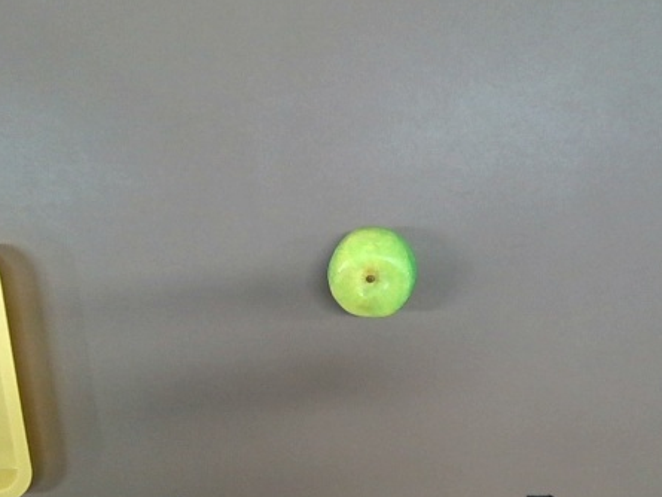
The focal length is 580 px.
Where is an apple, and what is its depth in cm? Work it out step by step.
Pixel: (372, 267)
Edges: (371, 226), (371, 316)
Size in the image = 316 − 226 = 90 px
True size ≈ 7.9 cm
Depth = focal length × true size / size in the image = 580 × 7.9 / 90 = 50.9 cm
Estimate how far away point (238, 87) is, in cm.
53.0
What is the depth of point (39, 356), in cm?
58.6
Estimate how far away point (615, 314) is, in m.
0.560
